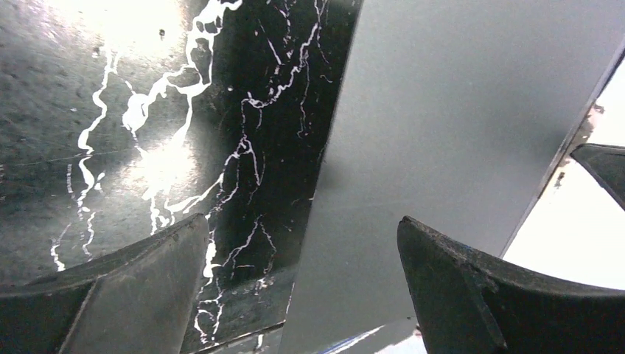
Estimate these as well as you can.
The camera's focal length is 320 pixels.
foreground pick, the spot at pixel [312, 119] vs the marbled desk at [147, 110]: the marbled desk at [147, 110]
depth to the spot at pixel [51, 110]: 5.9 inches
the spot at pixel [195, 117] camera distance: 7.7 inches
